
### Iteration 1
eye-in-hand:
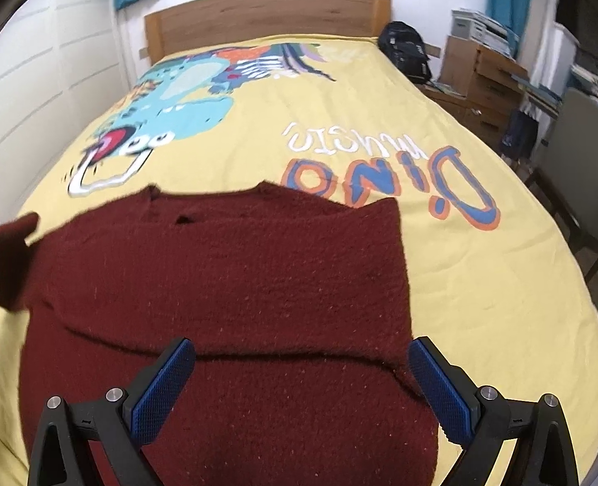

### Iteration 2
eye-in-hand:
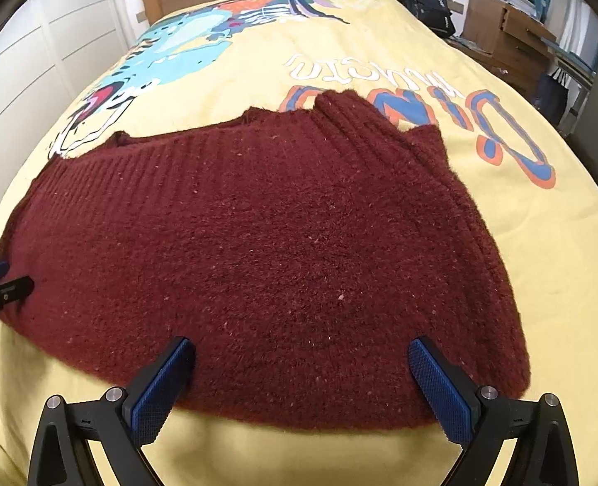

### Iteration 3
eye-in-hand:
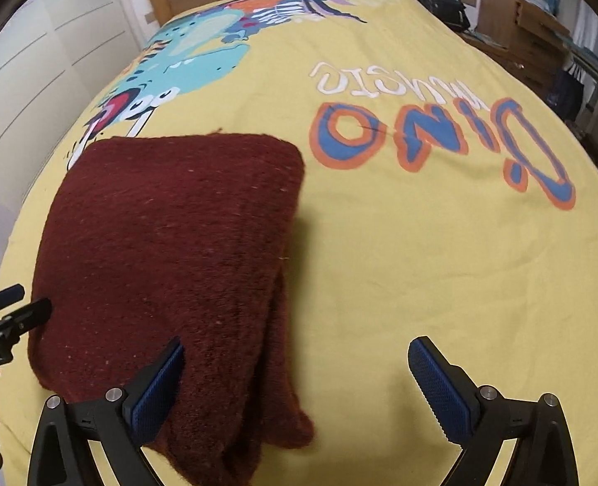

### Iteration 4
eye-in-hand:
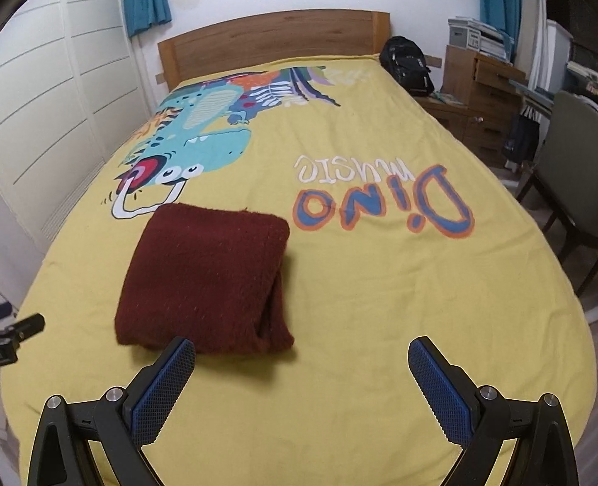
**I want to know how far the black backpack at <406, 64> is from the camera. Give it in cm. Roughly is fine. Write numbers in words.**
one hundred twenty-three centimetres

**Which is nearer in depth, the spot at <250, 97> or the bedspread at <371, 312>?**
the bedspread at <371, 312>

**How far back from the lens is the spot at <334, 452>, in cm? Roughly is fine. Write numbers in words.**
twenty-one centimetres

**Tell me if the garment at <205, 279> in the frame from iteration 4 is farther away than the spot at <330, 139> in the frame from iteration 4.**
no

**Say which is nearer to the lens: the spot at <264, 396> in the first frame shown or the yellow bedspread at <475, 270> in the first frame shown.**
the spot at <264, 396> in the first frame shown

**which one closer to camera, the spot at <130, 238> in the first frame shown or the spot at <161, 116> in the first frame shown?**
the spot at <130, 238> in the first frame shown

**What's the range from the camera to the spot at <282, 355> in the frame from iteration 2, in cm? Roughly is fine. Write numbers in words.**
eleven centimetres

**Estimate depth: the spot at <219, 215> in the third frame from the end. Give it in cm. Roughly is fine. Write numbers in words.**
fourteen centimetres

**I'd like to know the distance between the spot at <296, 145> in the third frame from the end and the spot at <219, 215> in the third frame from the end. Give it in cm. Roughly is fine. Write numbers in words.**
eight centimetres

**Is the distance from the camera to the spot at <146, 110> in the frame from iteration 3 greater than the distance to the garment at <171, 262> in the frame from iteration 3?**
yes

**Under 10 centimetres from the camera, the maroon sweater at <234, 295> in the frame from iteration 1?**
no

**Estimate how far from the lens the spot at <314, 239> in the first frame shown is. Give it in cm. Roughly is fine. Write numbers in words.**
twenty-six centimetres

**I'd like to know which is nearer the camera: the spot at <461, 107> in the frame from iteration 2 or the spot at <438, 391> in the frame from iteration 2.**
the spot at <438, 391> in the frame from iteration 2

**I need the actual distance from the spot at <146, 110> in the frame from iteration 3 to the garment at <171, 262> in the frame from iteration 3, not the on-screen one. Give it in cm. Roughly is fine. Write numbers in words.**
forty-four centimetres

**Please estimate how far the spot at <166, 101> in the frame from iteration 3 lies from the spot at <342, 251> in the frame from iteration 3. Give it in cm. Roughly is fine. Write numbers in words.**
forty-three centimetres

